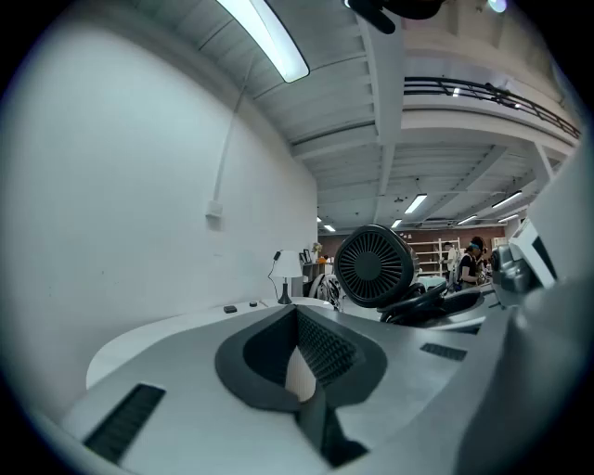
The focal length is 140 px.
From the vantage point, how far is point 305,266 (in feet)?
6.147

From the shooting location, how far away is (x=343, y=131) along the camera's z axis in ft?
4.818

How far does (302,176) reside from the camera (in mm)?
2038

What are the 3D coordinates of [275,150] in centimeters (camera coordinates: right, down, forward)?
(-23.2, -94.4, 138.5)

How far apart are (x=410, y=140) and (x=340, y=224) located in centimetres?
343.4

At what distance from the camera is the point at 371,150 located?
1.785m

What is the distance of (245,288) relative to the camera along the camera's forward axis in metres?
0.959

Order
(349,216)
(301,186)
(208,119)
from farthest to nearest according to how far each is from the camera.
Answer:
(349,216) > (301,186) > (208,119)

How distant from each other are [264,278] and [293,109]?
1.757 meters

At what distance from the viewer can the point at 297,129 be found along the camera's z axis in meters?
1.499

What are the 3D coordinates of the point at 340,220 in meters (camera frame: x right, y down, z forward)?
(1.456, -0.552, 4.533)

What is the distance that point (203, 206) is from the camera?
71.0 centimetres

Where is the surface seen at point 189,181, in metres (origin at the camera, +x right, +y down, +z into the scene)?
(-0.579, -0.303, 0.626)

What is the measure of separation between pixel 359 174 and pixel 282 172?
1.749m

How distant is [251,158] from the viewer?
1.056m

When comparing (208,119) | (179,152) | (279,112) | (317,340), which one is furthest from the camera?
(279,112)

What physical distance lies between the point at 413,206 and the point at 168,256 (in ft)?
13.357

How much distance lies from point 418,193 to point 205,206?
14.043 feet

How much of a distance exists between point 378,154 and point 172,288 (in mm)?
2776

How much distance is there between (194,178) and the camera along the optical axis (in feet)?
2.132

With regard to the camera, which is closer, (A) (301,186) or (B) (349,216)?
(A) (301,186)

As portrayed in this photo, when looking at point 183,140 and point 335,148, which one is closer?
point 183,140

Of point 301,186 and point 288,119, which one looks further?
point 301,186
